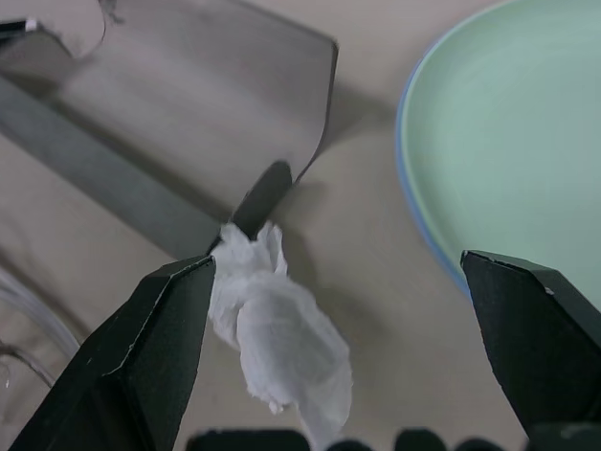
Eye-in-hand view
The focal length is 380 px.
The crumpled white tissue located at x=282, y=332 lies at roughly 12 centimetres from the camera.
Of the surface at x=255, y=263 and the surface at x=196, y=287, nearest the camera position is the surface at x=196, y=287.
Looking through the camera, the surface at x=104, y=301 is about 15 centimetres away.
The distance between the lens and the surface at x=53, y=210 is 17 centimetres.
